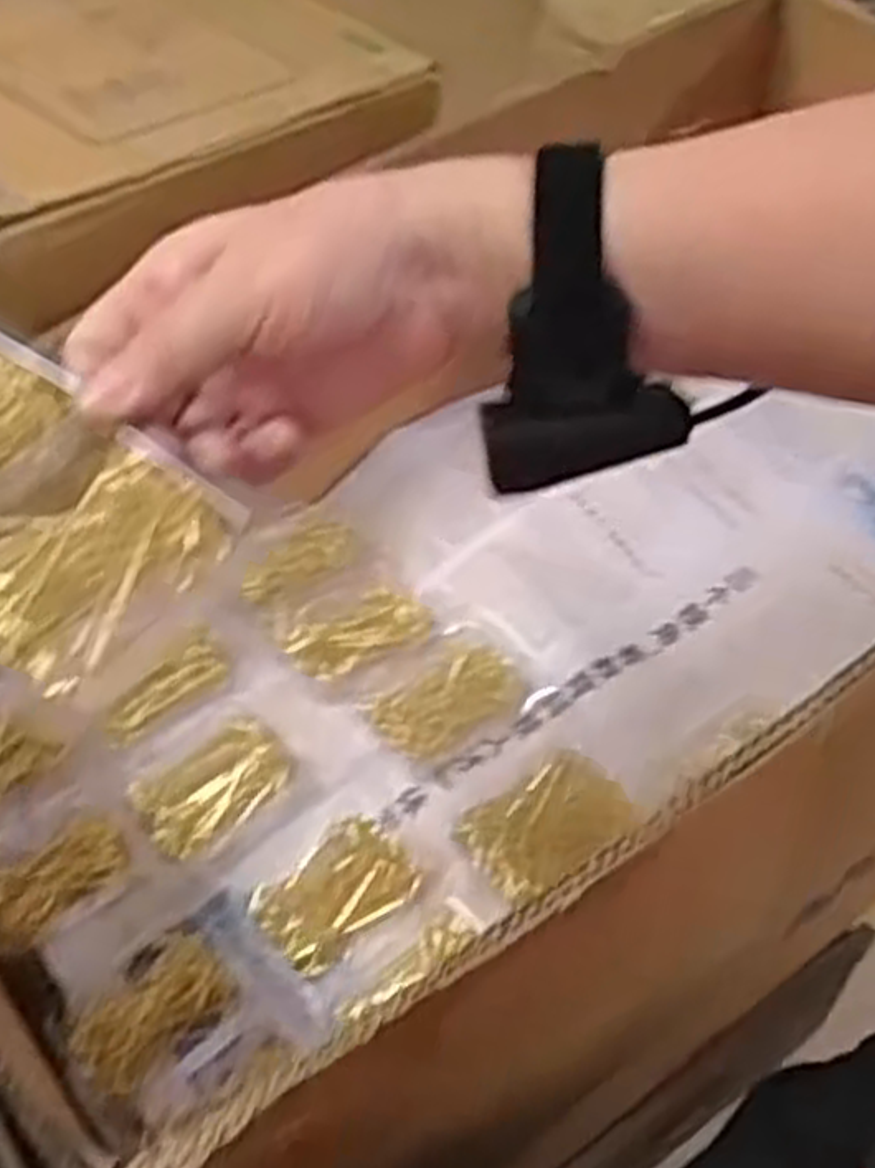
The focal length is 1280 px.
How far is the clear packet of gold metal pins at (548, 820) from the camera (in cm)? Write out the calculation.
Edge pixels: (481, 875), (615, 780)
Actual span ≈ 7.3 cm
Span in pixels = sqrt((615 - 481)^2 + (875 - 780)^2) = 164 px
Depth = focal length * actual span / span in pixels = 1280 * 7.3 / 164 = 57.0 cm
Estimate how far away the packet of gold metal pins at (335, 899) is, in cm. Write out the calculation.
Edge pixels: (270, 948), (402, 840)
Actual span ≈ 7.6 cm
Span in pixels = sqrt((402 - 270)^2 + (948 - 840)^2) = 171 px
Depth = focal length * actual span / span in pixels = 1280 * 7.6 / 171 = 56.9 cm
